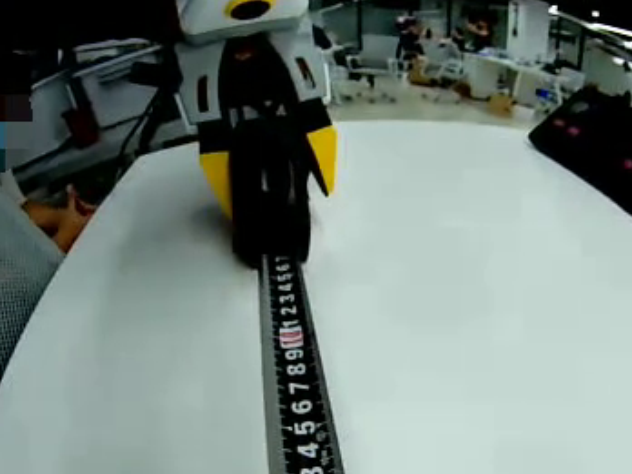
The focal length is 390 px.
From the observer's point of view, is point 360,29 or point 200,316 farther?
point 360,29

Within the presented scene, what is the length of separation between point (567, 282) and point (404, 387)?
148 mm

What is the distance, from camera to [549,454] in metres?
0.118

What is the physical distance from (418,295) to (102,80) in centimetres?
122.5

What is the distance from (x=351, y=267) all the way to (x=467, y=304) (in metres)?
0.073

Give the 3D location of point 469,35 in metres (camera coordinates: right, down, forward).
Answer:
(1.963, -2.876, 4.438)

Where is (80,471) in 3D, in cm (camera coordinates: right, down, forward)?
(-10.6, 9.4, 12.2)

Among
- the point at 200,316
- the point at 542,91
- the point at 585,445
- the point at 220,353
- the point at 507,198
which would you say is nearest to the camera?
the point at 585,445

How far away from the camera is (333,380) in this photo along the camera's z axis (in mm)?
161

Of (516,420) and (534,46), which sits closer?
(516,420)

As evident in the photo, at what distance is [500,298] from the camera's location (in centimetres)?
20.4

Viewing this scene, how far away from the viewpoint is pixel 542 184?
0.360m

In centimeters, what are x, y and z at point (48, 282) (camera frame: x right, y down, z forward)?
(-23.5, 2.3, 28.0)

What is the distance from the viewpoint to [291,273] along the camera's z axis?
0.220 meters

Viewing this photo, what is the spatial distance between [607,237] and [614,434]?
0.216 m

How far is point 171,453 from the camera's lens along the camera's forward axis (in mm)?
131

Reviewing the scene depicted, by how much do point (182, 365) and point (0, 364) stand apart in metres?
0.165

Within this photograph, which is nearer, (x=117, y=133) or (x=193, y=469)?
(x=193, y=469)

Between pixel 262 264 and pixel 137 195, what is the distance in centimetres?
23.1

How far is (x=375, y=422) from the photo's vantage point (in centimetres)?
14.0

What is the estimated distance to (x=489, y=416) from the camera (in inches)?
5.43

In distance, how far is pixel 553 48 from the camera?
4.087m

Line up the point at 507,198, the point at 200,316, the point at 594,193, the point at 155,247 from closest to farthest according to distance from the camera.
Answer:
the point at 200,316 < the point at 155,247 < the point at 507,198 < the point at 594,193
